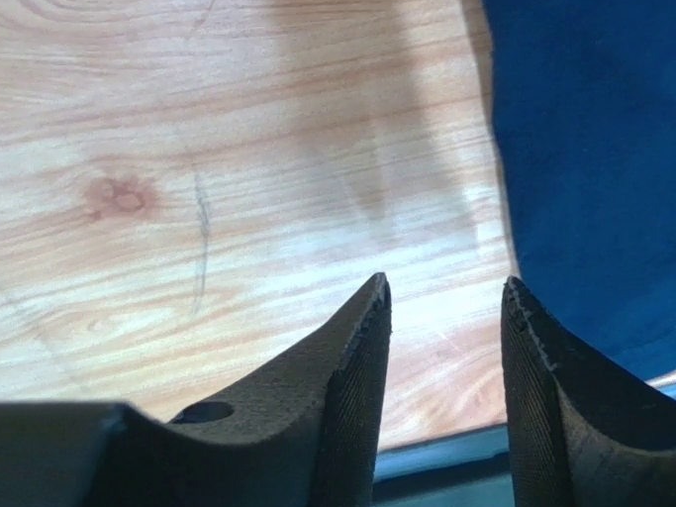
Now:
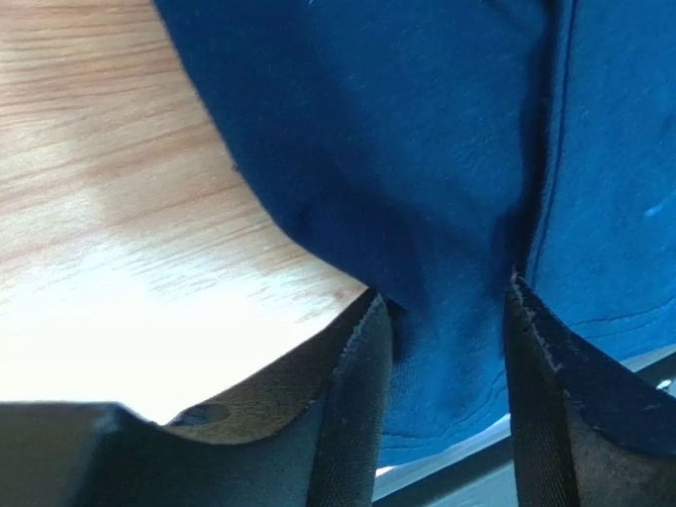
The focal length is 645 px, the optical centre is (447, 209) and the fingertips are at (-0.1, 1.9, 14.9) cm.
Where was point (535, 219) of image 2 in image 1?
out of view
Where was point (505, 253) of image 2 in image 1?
out of view
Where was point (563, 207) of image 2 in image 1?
out of view
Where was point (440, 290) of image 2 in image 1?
[643, 223]
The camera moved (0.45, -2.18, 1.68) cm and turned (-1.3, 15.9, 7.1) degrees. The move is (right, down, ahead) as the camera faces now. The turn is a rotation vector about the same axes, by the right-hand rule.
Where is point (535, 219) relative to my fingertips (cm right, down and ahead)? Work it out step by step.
Same point in image 1: out of view, so can't triangulate
Depth by eye: about 15.0 cm
Right of the camera = (x - centre x) * depth / focal length = (535 - 447) * 15.0 / 645 = 2.0 cm
Down from the camera = (y - centre y) * depth / focal length = (219 - 209) * 15.0 / 645 = 0.2 cm
Offset = (right, down, depth) - fingertips = (2.0, 0.2, 15.0) - (-0.1, 1.9, 14.9) = (2.1, -1.7, 0.1) cm
Between the fingers? maybe
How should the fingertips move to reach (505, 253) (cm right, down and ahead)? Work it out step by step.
Same point in image 1: out of view, so can't triangulate
Depth by eye: about 15.5 cm
Right of the camera = (x - centre x) * depth / focal length = (505 - 447) * 15.5 / 645 = 1.4 cm
Down from the camera = (y - centre y) * depth / focal length = (253 - 209) * 15.5 / 645 = 1.1 cm
Offset = (right, down, depth) - fingertips = (1.4, 1.1, 15.5) - (-0.1, 1.9, 14.9) = (1.5, -0.8, 0.6) cm
Between the fingers? maybe
